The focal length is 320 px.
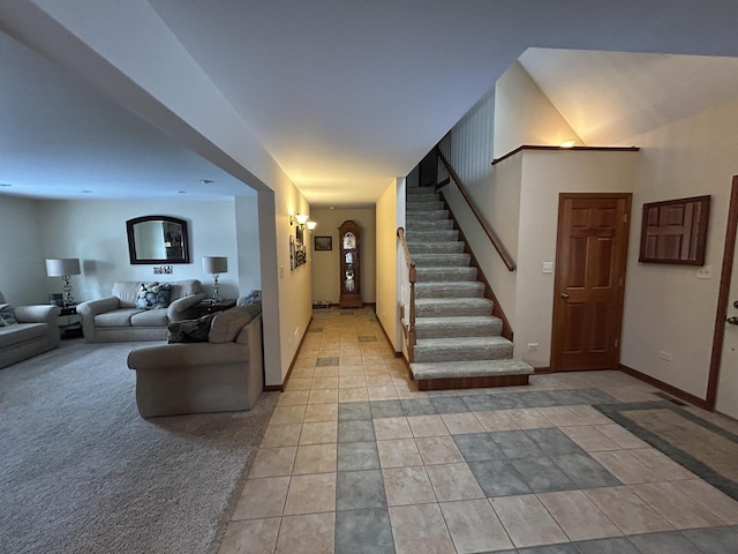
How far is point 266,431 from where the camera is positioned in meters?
2.60

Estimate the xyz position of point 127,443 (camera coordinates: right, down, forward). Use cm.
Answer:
(-187, 129, 245)

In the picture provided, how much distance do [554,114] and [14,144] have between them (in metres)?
5.72

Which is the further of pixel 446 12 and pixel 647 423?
pixel 647 423

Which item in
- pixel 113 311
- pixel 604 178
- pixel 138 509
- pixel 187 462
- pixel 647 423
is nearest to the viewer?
pixel 138 509

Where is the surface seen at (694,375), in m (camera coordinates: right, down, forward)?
(3.02, 0.91, 2.93)

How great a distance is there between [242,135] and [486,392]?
124 inches

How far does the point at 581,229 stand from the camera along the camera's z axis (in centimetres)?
358

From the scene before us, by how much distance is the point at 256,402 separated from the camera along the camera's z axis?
10.0ft

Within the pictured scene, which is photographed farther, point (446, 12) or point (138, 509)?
point (138, 509)

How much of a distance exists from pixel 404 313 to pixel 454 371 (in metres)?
0.97

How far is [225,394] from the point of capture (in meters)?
2.88

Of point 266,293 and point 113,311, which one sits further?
point 113,311

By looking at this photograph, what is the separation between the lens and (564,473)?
6.82ft

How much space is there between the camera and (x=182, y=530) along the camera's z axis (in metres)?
1.71

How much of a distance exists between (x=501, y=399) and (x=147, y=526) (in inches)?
112

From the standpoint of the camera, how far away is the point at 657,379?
3.28m

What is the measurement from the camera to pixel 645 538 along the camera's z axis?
163cm

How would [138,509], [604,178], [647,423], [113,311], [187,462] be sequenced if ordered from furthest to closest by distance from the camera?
[113,311]
[604,178]
[647,423]
[187,462]
[138,509]

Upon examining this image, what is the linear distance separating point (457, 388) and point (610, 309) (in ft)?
6.84

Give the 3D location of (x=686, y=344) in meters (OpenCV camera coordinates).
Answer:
(3.02, 0.64, 3.01)

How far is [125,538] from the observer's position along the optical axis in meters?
1.66

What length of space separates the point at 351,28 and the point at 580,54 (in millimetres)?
3290
